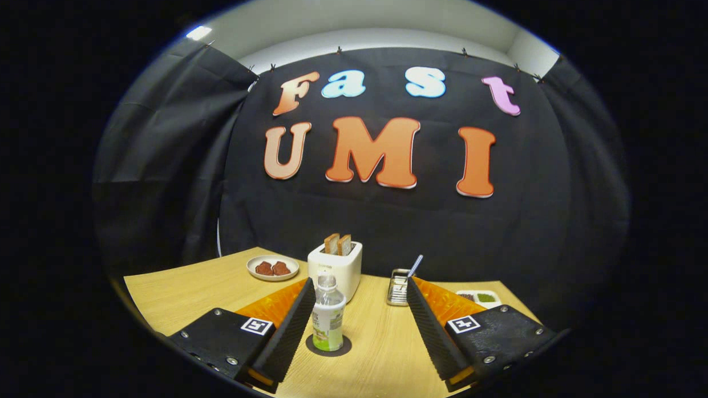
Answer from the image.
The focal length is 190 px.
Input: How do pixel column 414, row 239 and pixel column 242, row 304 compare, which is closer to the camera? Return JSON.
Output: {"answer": "pixel column 242, row 304"}
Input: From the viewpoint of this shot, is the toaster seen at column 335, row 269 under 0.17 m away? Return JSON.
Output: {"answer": false}
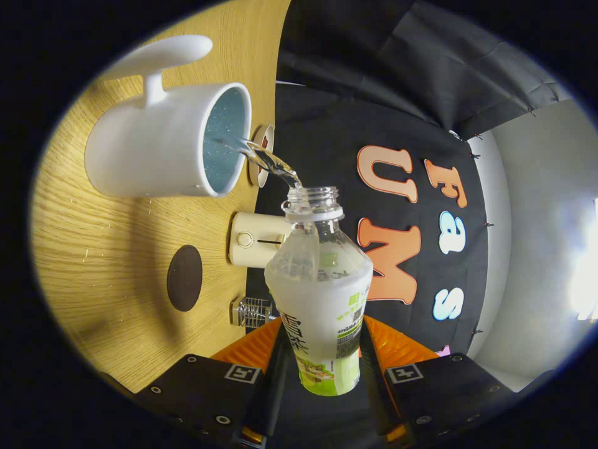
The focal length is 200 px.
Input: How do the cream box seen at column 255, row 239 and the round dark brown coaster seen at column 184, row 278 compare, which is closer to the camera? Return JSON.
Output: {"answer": "round dark brown coaster"}
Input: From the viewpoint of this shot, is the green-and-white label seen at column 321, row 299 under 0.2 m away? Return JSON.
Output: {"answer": true}
